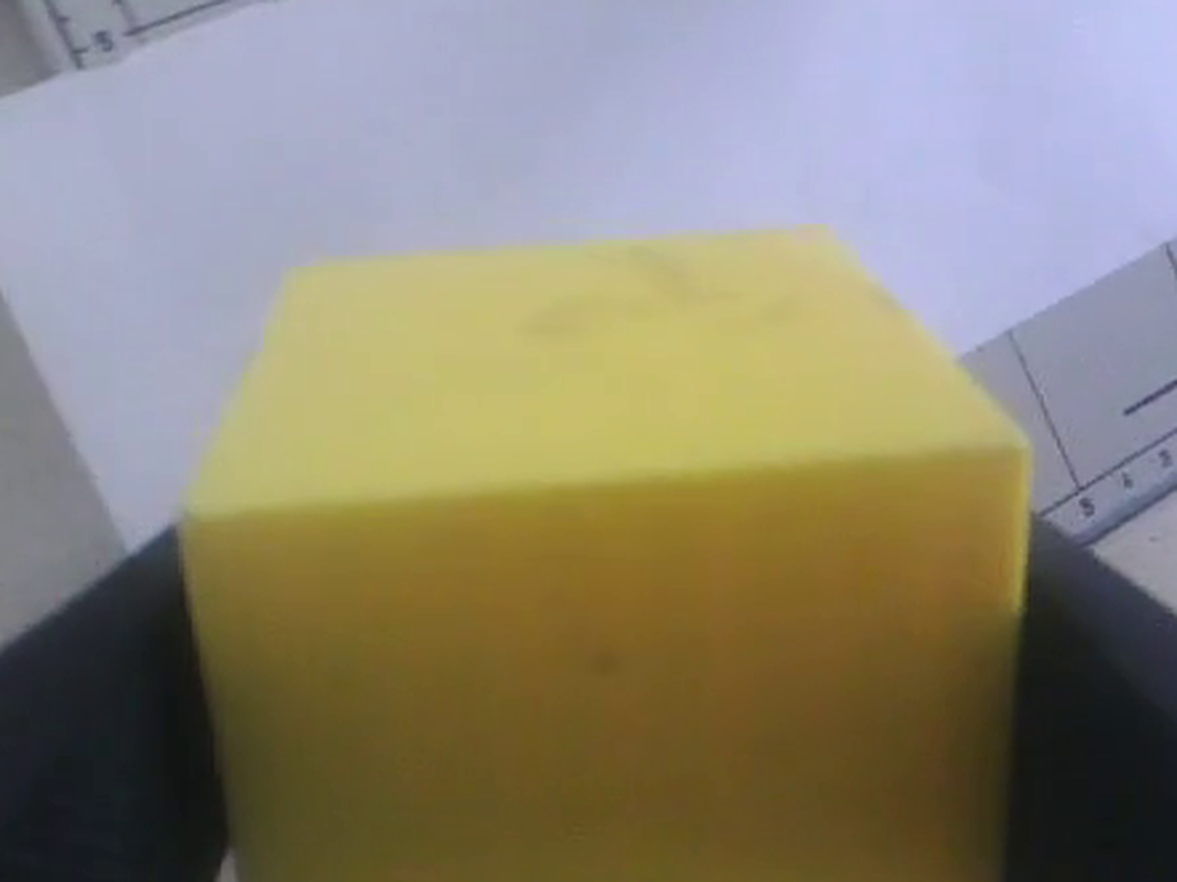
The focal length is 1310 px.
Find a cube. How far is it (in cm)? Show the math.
Location: (605, 555)
Edges: (198, 631), (1015, 631)
Size in the image = 1015 - 198 = 817 px
Actual size ≈ 6.1 cm
Distance from the camera = focal length × actual size / size in the image = 1310 × 6.1 / 817 = 9.8 cm
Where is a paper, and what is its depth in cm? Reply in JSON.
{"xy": [936, 9], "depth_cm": 25.0}
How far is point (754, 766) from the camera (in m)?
0.102
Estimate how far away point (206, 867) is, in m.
0.107
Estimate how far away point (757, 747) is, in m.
0.102
